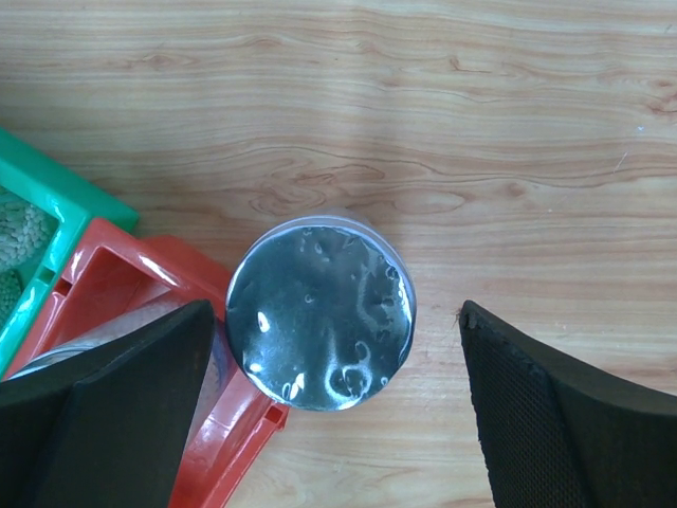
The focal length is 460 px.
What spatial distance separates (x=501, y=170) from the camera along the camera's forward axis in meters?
0.272

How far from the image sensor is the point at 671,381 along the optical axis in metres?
0.284

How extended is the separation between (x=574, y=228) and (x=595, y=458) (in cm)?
24.2

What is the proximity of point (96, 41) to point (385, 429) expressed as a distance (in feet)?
0.971

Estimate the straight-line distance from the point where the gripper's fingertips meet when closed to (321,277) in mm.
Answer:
22

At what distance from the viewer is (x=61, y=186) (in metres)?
0.225

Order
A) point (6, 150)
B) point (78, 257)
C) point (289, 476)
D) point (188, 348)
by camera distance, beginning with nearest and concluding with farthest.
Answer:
point (188, 348) → point (78, 257) → point (6, 150) → point (289, 476)

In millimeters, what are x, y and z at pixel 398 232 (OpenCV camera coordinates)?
(37, -13, 278)

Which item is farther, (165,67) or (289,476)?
(289,476)

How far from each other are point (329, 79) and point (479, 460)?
25.9 centimetres

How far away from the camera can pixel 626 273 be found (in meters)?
0.277

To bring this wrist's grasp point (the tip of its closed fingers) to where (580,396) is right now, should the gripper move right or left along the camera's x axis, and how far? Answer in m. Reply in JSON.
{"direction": "right", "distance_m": 0.040}

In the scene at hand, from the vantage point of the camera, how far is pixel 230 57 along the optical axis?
0.881ft

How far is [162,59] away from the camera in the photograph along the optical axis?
0.885 ft

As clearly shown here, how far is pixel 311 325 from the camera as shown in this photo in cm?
13.2

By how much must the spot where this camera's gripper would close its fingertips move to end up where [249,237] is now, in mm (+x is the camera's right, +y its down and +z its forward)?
(-53, -29, 132)

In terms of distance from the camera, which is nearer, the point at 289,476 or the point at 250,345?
the point at 250,345

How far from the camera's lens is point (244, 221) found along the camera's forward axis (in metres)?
0.280

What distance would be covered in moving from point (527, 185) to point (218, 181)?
18.8cm

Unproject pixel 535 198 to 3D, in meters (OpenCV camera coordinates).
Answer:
(0.120, -0.034, 0.273)

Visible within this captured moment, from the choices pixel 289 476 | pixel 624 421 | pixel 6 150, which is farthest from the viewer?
pixel 289 476

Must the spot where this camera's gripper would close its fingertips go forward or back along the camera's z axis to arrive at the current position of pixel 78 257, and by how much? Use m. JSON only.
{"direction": "forward", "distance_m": 0.054}

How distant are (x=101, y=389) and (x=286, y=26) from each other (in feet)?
0.787

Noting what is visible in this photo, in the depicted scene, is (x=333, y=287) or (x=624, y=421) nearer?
(x=624, y=421)

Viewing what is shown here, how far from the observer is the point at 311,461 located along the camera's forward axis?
0.975ft

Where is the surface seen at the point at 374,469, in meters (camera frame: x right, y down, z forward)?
(0.024, 0.141, 0.297)

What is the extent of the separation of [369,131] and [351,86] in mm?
29
